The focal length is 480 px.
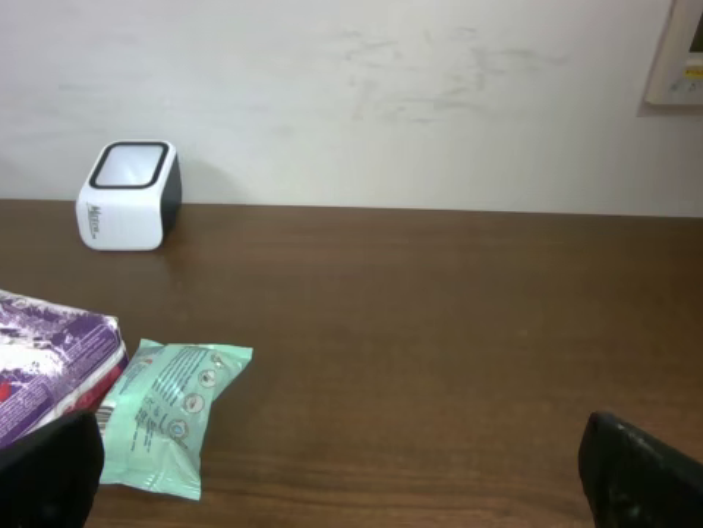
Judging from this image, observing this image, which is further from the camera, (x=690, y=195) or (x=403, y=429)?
(x=690, y=195)

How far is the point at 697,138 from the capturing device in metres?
0.571

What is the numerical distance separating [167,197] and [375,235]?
0.241 m

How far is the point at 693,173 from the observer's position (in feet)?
1.947

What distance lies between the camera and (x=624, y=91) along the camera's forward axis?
54.6 centimetres

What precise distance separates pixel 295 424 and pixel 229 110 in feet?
1.311

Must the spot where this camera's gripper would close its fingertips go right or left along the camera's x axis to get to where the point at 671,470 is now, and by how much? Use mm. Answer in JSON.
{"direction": "right", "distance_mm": 51}

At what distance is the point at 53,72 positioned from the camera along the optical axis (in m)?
0.548

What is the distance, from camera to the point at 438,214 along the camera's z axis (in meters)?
0.612

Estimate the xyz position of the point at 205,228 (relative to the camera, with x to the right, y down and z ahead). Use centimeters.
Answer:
(-17.7, -4.3, 57.0)

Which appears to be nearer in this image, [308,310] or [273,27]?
[308,310]

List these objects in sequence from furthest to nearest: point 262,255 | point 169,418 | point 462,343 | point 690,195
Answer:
point 690,195 → point 262,255 → point 462,343 → point 169,418

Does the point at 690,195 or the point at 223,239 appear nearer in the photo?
the point at 223,239

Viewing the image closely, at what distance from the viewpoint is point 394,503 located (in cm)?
27.0

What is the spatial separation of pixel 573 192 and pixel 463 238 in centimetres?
17.2

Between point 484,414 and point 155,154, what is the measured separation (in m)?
0.446

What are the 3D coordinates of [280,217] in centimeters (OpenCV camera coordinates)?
(-9.0, -5.8, 59.5)

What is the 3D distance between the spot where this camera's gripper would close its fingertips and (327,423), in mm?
235

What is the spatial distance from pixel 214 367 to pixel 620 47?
53.4cm

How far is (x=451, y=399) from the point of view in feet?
1.117

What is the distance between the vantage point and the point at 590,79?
1.776 ft

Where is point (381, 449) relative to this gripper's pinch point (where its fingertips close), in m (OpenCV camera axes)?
(0.022, 0.083, 0.206)

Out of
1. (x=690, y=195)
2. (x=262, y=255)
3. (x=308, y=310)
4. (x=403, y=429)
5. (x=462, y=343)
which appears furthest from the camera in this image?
(x=690, y=195)

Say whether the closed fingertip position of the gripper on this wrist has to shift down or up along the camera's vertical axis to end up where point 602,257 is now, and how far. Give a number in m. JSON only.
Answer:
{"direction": "up", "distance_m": 0.042}

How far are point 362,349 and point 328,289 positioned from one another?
0.091 m

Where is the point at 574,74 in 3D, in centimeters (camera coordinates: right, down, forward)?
(25.0, -21.3, 53.8)

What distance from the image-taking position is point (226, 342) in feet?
1.267
